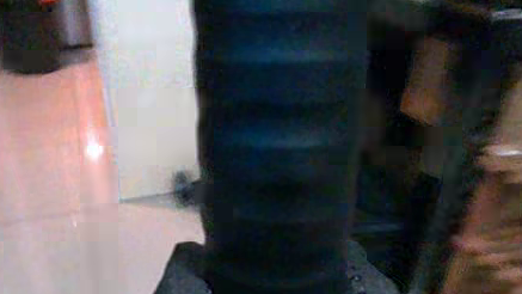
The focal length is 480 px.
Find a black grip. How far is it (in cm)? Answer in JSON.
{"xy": [278, 1], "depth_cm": 5.8}
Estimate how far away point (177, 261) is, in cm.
8.3
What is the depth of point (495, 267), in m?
0.866
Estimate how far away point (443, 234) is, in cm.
94.3
